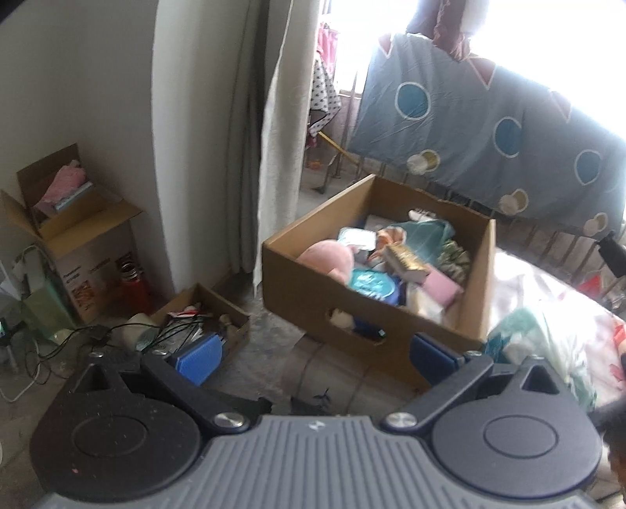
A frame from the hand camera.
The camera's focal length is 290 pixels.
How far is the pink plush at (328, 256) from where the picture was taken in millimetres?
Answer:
396 millimeters
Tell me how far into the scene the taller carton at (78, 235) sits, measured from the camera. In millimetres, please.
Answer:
552 millimeters
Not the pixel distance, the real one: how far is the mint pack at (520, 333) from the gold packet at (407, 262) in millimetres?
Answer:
211 millimeters
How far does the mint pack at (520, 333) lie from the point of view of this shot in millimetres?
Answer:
273 millimeters
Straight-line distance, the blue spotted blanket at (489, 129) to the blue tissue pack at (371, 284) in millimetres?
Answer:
1388 millimeters
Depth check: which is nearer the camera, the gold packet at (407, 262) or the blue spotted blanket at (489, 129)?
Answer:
the gold packet
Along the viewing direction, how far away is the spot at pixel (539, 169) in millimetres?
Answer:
1177 millimeters
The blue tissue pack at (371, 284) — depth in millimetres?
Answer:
423 millimeters
